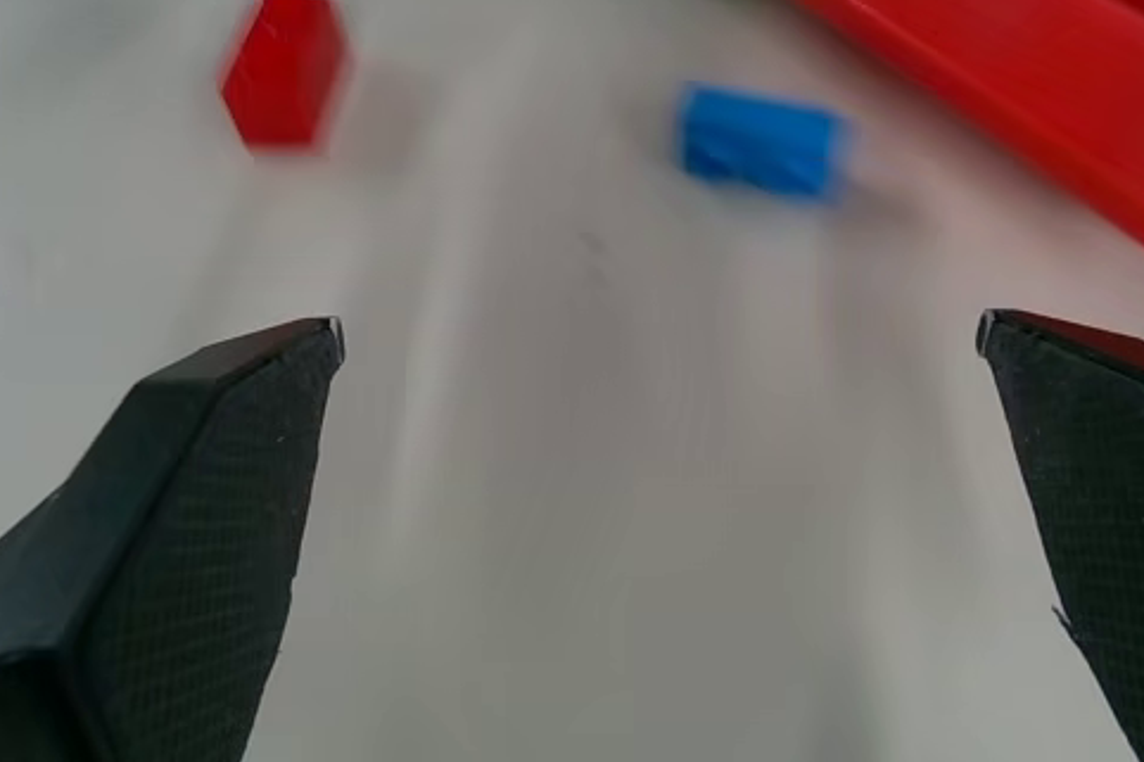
To find the red block seen at x=293, y=55 in the image after spotting the blue block seen at x=736, y=138, should I look left or right?
Options: right | left

left

After a horizontal flip of the image, would the red block seen at x=293, y=55 sit on the left side of the blue block seen at x=736, y=138?
Options: no | yes

no

